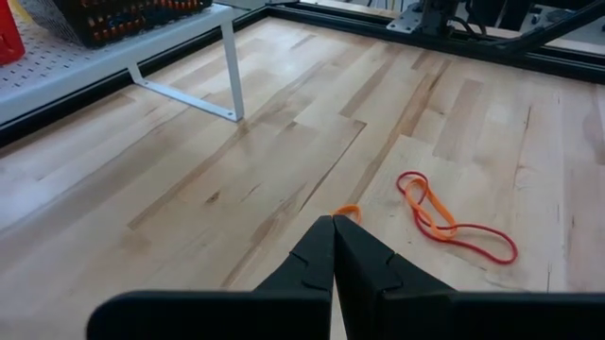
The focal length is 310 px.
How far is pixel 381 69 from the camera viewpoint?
0.512 m

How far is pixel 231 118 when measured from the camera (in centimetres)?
40.7

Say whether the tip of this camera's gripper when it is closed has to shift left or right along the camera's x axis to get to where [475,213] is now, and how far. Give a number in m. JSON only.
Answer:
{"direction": "right", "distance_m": 0.155}

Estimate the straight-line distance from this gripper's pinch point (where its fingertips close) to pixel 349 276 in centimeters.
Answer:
3.1

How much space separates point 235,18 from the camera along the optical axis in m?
0.651

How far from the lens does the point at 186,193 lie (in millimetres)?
316

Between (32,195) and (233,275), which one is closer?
(233,275)

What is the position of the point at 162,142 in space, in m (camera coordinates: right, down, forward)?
(-0.177, -0.038, 0.377)

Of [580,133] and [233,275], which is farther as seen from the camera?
[580,133]

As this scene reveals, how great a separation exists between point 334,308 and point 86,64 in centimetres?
25.7

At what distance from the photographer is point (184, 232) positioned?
0.924ft

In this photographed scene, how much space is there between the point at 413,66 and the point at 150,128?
1.391ft

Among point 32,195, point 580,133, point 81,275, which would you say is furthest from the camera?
point 580,133

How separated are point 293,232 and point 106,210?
0.188 metres

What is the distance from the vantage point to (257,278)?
0.250 meters

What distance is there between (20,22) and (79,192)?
0.168 m

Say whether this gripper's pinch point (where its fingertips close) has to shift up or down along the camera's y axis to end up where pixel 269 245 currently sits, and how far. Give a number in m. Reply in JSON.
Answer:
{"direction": "down", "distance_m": 0.045}

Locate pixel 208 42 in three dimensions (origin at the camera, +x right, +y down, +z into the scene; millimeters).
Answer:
(-189, -254, 595)

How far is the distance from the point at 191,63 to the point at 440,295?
0.580 m

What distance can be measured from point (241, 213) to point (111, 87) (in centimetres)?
33.1

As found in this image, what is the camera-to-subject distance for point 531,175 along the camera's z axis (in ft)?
1.091

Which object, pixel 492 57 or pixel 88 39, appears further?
pixel 492 57

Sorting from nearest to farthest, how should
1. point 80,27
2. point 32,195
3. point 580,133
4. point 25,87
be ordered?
point 25,87, point 80,27, point 32,195, point 580,133

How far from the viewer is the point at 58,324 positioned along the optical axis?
22.4 centimetres

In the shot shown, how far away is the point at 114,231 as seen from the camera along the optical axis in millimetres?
282

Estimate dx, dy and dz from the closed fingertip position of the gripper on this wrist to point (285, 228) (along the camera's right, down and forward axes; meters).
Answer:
(-0.029, 0.032, 0.175)

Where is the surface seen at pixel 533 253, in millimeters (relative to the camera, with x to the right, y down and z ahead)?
(199, 70, 263)
